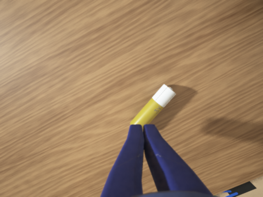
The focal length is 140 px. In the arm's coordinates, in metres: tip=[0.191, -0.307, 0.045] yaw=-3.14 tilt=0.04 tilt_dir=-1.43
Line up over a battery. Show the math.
Battery: pixel (154, 106)
Where the gripper would land: (140, 121)
Offset right in the image ≈ 0.013 m
Offset up in the image ≈ 0.015 m
Image right, in the arm's axes = (cos(yaw), sin(yaw)) = (cos(-3.14), sin(-3.14)) = (-1.000, -0.002)
Image up, in the arm's axes = (-sin(yaw), cos(yaw)) = (0.002, -1.000)
Move = offset right × image right + offset up × image up = 0.013 × (-1.000, -0.002) + 0.015 × (0.002, -1.000) = (-0.013, -0.015) m
Target = tip + move = (0.191, -0.307) + (-0.013, -0.015) = (0.178, -0.322) m
Length of the move = √((-0.013)² + (-0.015)²) = 0.01985 m
Already lined up (within 0.02 m)? 0.01985 < 0.02, so yes
